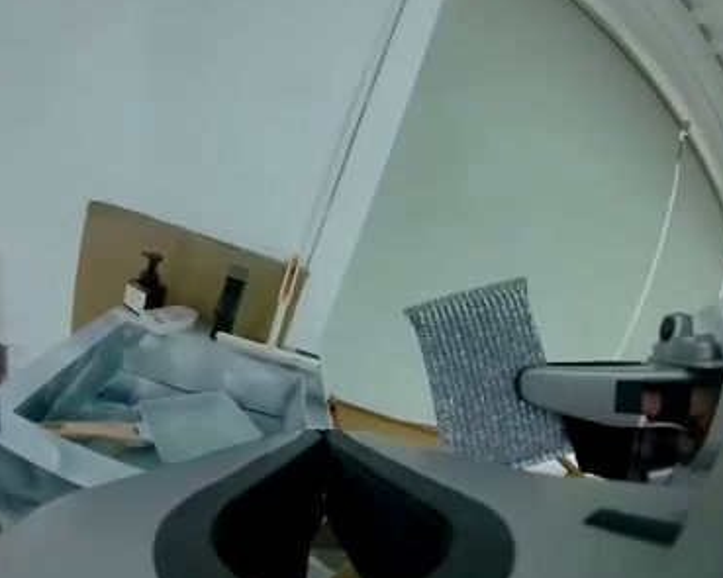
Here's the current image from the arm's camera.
### Depth of the scrubber seen at (486, 371) from the viewer, in centimeters?
19.4

### Depth of point (443, 371) from the viewer, in centimeters?
20.1

### Depth of the pan seen at (189, 426) from the viewer, in centimeters?
49.5

